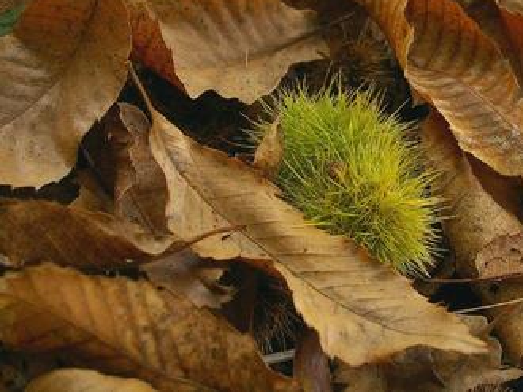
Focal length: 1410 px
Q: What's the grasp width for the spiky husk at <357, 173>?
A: roughly 4.5 centimetres
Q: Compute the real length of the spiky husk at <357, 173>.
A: roughly 7.2 centimetres
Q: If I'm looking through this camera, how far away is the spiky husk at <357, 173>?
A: roughly 45.2 centimetres
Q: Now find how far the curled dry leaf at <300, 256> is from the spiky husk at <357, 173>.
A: roughly 3.5 centimetres
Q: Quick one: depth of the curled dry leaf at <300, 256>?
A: roughly 43.4 centimetres
